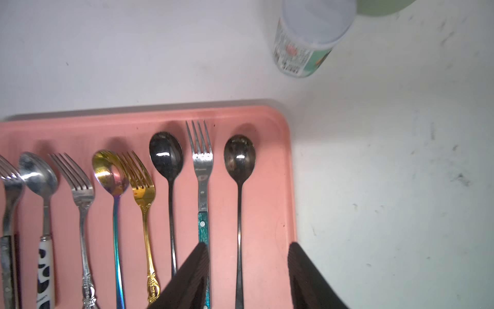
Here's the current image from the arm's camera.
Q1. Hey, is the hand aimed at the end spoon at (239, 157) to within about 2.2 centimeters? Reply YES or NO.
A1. YES.

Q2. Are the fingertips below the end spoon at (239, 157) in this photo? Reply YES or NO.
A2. YES.

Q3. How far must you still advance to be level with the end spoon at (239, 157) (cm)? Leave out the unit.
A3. 10.9

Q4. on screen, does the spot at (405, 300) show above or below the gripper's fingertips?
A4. Below.

